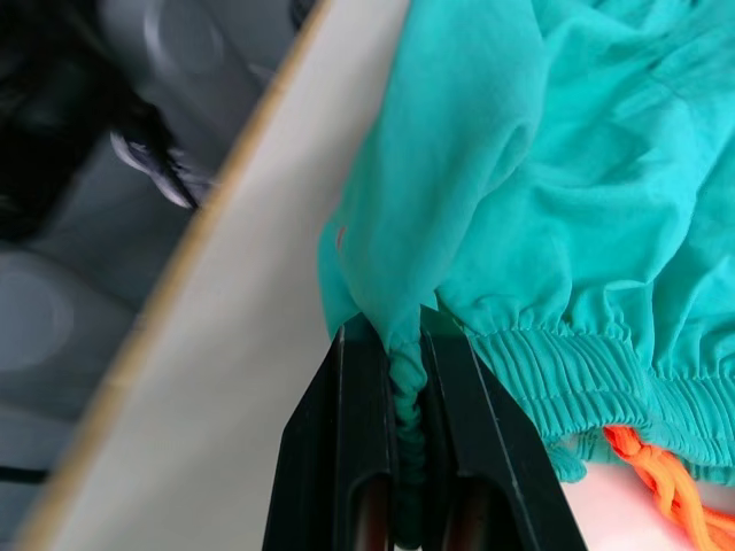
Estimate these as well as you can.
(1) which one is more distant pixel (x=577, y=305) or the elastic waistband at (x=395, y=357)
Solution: pixel (x=577, y=305)
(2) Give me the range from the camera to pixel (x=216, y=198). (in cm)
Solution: 15.4
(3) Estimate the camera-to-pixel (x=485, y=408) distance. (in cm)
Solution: 6.4
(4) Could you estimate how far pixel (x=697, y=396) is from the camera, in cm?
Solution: 11.7
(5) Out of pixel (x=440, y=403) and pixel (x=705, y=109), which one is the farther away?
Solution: pixel (x=705, y=109)
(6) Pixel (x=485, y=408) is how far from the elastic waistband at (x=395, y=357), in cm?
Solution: 1.5
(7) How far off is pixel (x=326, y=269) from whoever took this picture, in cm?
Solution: 10.2
